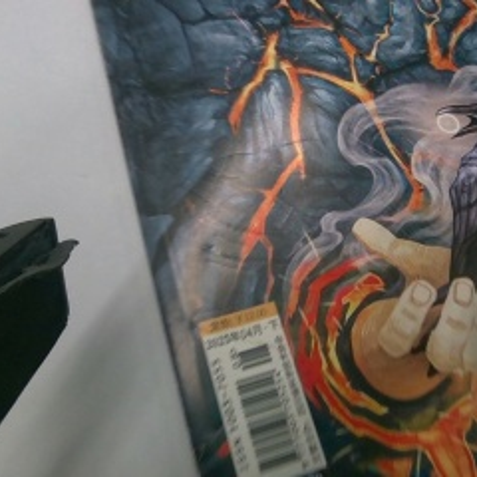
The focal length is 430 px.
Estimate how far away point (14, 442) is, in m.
0.104
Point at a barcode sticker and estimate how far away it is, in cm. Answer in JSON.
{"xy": [261, 394], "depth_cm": 10.3}
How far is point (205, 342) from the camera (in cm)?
10.8
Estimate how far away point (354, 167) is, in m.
0.124
